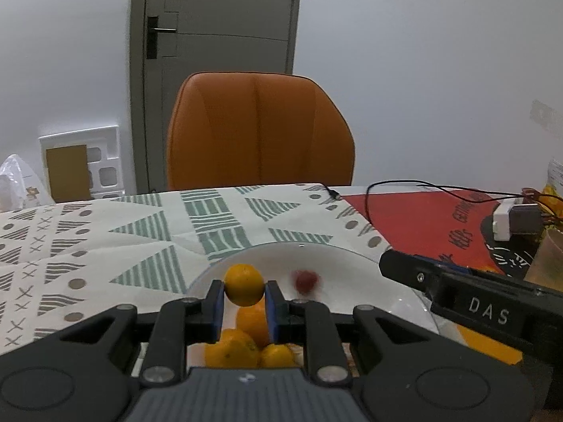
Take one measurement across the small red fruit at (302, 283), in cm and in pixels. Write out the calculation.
Physical size: about 2.6 cm
Edges: (292, 283), (319, 283)
Apparent size = 319 - 292 = 27 px
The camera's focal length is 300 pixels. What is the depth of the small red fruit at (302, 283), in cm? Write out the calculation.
Distance = focal length * physical size / apparent size = 300 * 2.6 / 27 = 28.9 cm
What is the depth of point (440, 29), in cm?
62.2
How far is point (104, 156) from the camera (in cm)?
146.6
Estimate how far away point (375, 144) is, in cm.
105.0
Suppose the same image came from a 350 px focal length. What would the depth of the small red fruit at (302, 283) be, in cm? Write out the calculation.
Distance = focal length * physical size / apparent size = 350 * 2.6 / 27 = 33.7 cm
